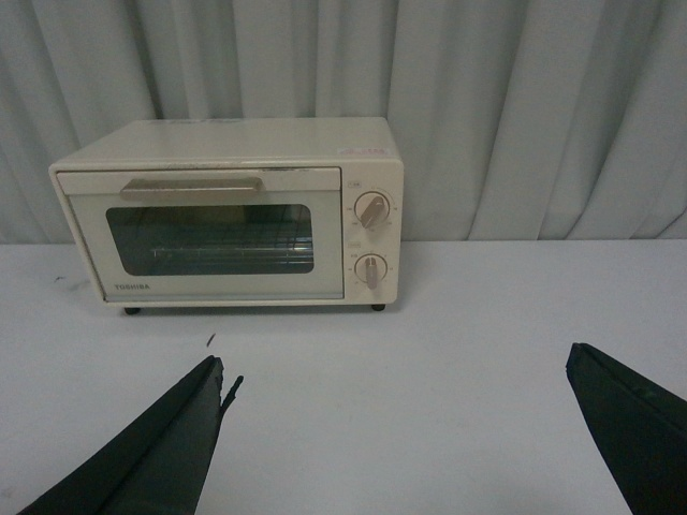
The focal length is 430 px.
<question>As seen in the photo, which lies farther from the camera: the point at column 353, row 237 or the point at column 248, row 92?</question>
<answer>The point at column 248, row 92</answer>
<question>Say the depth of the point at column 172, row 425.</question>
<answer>77 mm</answer>
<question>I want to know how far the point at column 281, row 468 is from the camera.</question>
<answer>354 mm</answer>
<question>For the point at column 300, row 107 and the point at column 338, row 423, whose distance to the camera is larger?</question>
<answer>The point at column 300, row 107</answer>
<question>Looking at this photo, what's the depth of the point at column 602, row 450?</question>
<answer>90 mm</answer>
